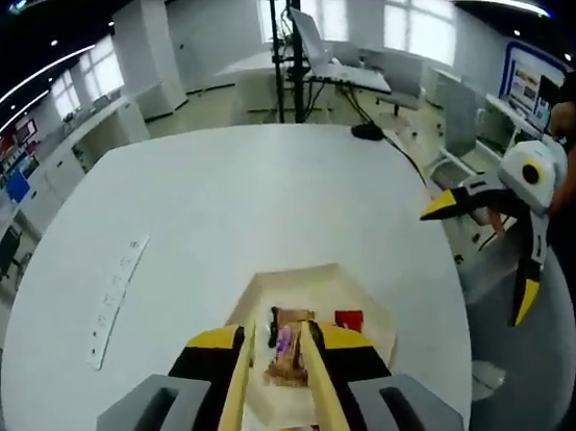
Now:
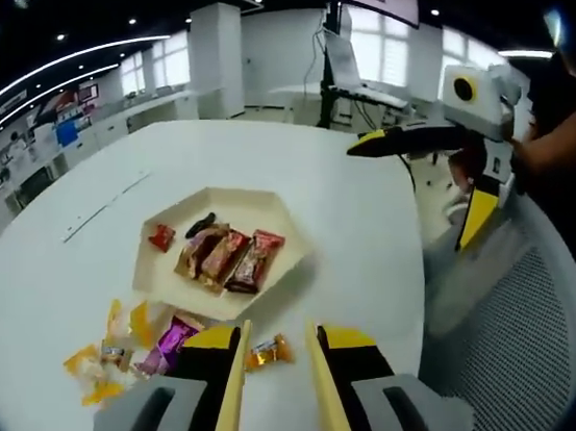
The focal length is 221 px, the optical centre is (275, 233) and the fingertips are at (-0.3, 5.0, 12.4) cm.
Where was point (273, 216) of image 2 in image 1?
[337, 286]
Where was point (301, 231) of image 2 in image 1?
[374, 299]
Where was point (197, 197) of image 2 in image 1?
[247, 290]
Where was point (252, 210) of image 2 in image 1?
[311, 285]
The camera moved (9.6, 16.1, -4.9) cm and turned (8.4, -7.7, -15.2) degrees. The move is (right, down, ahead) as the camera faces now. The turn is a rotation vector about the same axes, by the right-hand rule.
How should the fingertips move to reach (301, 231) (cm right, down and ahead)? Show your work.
Match in image 1: (374, 299)
Lens distortion: too large to triangulate
Depth: about 25.0 cm
Right of the camera = (x - centre x) * depth / focal length = (301 - 275) * 25.0 / 221 = 2.9 cm
Down from the camera = (y - centre y) * depth / focal length = (231 - 233) * 25.0 / 221 = -0.2 cm
From the fingertips = (right, down, depth) - fingertips = (2.9, -0.2, 25.0) - (-0.3, 5.0, 12.4) = (3.2, -5.2, 12.6) cm
Between the fingers? no
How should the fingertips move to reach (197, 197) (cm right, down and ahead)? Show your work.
Match in image 1: (247, 290)
Lens distortion: small
Without the rotation = (247, 290) rotated by (-8.4, 7.7, 15.2) degrees = (257, 319)
Parallax in y = 319 - 197 = 122 px
Pixels from centre = 319 - 233 = 86 px
Depth = (focal length * move down - pixels from centre * move ahead) / parallax = (221 * 16.1 - 86 * (-4.9)) / 122 = (3558.1 - (-421.4)) / 122 = 3979.5 / 122 = 32.6 cm
Right of the camera: about -12.2 cm
Down from the camera: about -5.6 cm
From the fingertips = (right, down, depth) - fingertips = (-12.2, -5.6, 32.6) - (-0.3, 5.0, 12.4) = (-11.9, -10.6, 20.2) cm
Between the fingers? no
